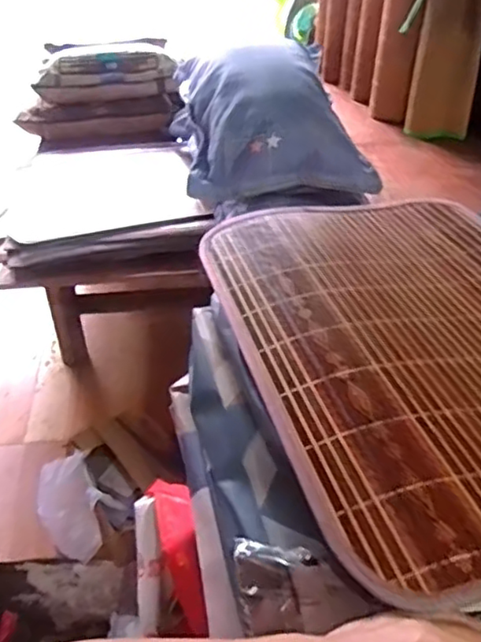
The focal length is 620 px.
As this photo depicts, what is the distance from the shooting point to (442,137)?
2.002 meters

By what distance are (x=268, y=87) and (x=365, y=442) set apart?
0.928 meters

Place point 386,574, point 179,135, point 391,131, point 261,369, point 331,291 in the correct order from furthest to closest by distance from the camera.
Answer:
point 391,131, point 179,135, point 331,291, point 261,369, point 386,574

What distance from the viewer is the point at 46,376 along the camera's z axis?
1.722 m

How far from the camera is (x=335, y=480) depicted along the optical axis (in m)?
0.543

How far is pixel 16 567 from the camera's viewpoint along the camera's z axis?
4.193ft

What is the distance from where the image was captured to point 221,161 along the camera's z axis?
4.075 feet

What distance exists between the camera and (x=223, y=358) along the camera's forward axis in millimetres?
800

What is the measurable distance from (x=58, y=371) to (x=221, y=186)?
741mm

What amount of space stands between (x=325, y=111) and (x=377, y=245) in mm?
537

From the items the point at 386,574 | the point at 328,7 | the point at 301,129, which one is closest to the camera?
the point at 386,574

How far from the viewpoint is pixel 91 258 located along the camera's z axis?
1.376 meters

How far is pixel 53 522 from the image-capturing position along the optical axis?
1272 mm

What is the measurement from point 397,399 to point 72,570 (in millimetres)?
990

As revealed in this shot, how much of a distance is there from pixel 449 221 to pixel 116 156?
114.7 cm

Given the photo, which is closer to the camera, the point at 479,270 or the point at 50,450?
the point at 479,270

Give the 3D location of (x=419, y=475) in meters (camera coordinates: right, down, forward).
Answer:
(0.144, 0.125, 0.529)

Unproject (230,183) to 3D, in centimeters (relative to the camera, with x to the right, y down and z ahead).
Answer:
(-2.1, -28.1, 125.3)

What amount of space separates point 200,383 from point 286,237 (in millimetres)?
234

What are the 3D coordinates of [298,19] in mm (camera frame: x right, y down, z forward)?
(246, -1277, 2574)

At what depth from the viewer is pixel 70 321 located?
1693mm

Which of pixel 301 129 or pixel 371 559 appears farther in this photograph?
pixel 301 129

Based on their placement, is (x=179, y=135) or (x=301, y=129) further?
(x=179, y=135)
